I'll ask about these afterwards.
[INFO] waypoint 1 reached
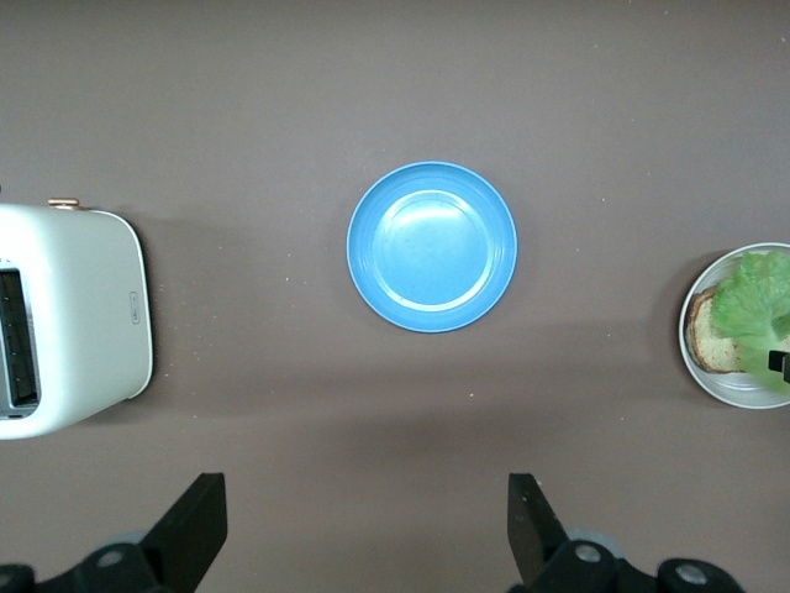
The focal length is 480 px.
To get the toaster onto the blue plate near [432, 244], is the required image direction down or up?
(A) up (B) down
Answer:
A
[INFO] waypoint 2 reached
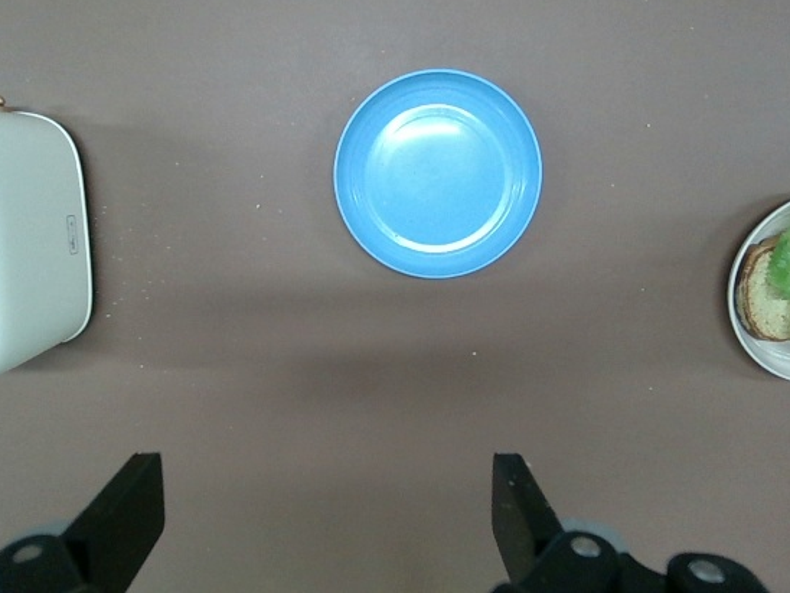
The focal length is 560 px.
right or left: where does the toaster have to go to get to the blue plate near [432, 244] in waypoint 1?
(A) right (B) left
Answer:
A
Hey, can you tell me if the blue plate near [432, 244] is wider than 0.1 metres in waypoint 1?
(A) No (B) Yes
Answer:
B
